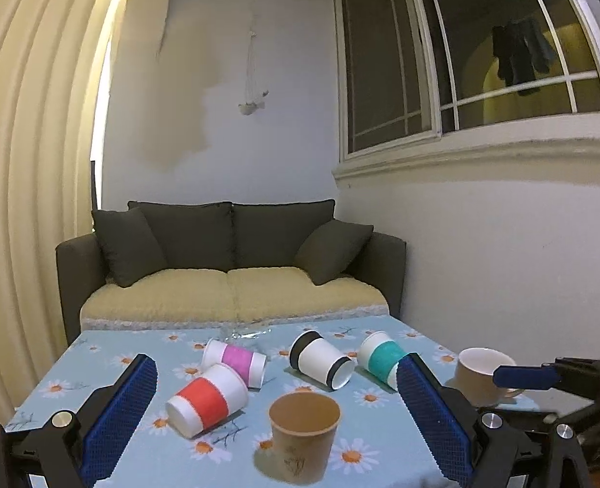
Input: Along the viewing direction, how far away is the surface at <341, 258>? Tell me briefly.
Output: About 1.26 m from the camera.
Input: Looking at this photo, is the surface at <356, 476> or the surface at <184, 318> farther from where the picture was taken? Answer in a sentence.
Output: The surface at <184, 318> is deeper.
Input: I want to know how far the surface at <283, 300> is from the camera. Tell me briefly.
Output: Roughly 1.05 m.
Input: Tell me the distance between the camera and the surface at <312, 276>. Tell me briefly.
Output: Somewhere near 1.25 m.
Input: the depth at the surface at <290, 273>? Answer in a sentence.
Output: The depth is 1.36 m.
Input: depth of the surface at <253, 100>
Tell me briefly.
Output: 1.62 m, roughly.
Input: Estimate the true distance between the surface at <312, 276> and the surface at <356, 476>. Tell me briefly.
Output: Best guess: 1.00 m.
